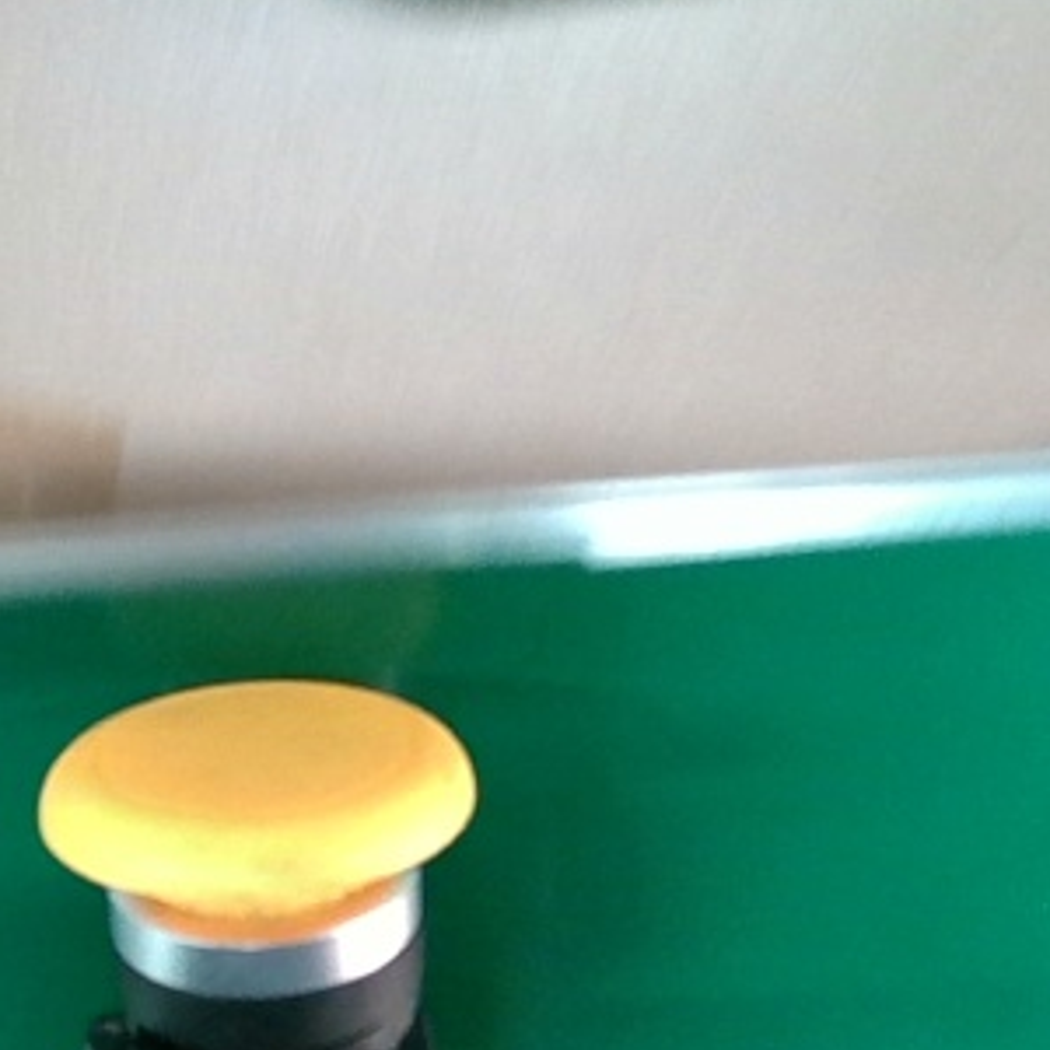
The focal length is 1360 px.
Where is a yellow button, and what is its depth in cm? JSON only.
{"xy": [260, 803], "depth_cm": 12.6}
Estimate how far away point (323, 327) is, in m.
0.201
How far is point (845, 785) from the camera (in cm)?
16.2
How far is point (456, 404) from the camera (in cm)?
20.5
